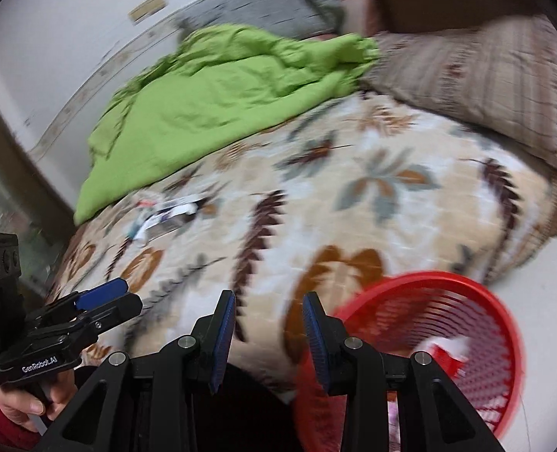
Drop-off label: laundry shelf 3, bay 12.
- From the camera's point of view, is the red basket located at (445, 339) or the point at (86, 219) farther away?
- the point at (86, 219)
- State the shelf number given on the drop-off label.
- The label gives shelf 3.
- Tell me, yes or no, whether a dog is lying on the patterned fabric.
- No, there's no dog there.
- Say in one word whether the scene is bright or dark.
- Bright
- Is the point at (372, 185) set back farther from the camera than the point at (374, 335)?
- yes
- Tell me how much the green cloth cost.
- Can't tell from the photo.
